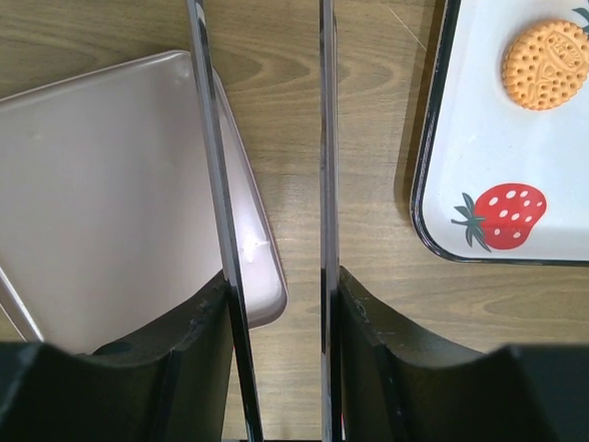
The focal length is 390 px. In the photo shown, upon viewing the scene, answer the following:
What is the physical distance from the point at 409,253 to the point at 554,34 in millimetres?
152

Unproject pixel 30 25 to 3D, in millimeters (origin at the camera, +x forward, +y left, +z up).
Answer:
(210, 143, 106)

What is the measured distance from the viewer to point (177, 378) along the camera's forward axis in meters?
0.07

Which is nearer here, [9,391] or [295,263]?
[9,391]

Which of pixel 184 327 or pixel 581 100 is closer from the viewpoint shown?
pixel 184 327

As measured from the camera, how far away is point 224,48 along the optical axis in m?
0.22

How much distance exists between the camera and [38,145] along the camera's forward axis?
9.11 inches

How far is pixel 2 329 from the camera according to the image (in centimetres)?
27.4

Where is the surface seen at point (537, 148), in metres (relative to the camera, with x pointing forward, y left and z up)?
(0.254, -0.157, 0.046)

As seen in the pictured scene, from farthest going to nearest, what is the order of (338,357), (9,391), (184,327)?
(338,357), (184,327), (9,391)

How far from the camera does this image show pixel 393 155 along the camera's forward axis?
25.2cm

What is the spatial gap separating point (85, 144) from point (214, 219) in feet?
0.29

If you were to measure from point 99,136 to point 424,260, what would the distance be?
0.752 ft

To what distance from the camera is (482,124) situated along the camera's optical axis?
24.4 cm

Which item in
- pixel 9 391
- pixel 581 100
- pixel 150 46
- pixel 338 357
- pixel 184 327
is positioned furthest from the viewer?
pixel 581 100

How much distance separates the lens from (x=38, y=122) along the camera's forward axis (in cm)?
22.7

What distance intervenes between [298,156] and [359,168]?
40 mm

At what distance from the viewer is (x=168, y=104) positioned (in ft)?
0.74

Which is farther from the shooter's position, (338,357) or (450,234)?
(450,234)

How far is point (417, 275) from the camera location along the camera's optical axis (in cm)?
28.5

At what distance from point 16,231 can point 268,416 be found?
0.776 feet

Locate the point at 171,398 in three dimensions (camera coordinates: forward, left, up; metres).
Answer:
(0.067, 0.022, -0.031)

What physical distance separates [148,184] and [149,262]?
0.06m
